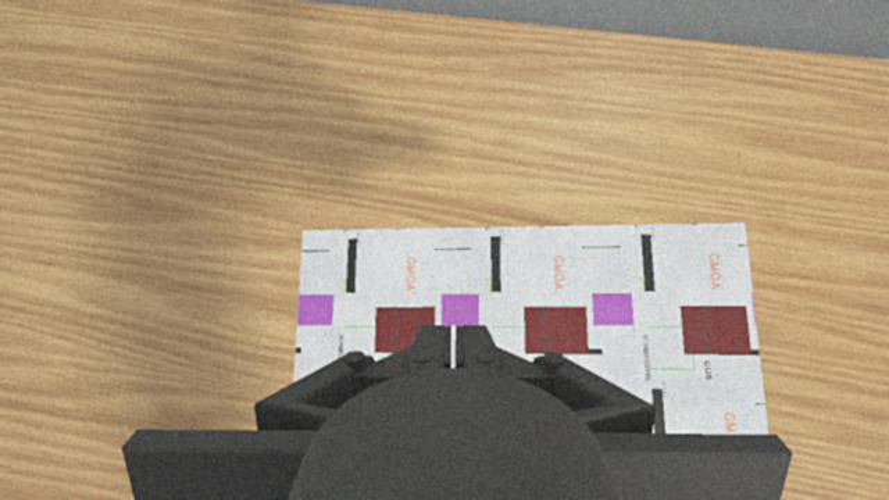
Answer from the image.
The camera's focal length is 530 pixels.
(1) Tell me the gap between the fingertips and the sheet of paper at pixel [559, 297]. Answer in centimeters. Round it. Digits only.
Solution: 22
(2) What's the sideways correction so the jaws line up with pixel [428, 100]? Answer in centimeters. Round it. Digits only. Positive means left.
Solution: +2
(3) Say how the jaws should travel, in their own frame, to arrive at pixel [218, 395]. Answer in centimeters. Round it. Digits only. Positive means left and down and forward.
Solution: [+16, +14, +18]
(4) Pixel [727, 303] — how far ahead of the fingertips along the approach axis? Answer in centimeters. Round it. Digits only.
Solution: 18
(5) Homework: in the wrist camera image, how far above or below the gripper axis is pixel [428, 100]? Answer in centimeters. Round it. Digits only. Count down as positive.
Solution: -5
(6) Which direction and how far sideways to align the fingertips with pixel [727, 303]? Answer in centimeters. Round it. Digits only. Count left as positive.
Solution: -17
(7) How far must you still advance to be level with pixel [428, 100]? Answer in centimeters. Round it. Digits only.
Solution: 27
